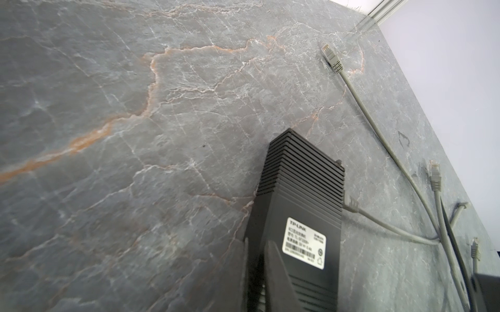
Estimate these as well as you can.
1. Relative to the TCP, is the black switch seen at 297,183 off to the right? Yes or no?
yes
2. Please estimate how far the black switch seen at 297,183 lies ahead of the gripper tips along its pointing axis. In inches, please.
1.6
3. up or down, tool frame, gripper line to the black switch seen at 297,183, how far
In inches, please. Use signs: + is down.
-0.6
